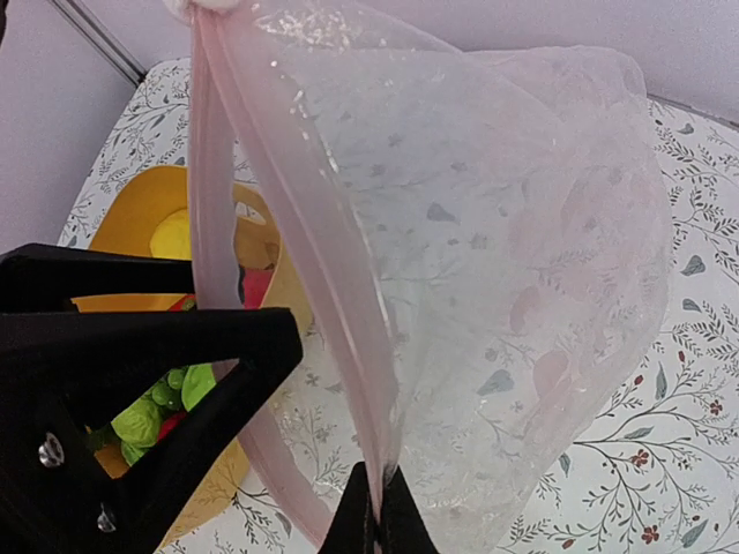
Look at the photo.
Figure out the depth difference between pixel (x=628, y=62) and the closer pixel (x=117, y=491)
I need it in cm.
26.5 cm
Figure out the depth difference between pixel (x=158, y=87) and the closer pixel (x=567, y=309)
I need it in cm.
24.6 cm
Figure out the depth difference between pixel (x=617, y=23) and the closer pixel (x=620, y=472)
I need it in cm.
4.0 cm
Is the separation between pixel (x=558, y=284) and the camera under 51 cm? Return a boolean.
true
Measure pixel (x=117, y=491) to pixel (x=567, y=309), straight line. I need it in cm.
31.8 cm
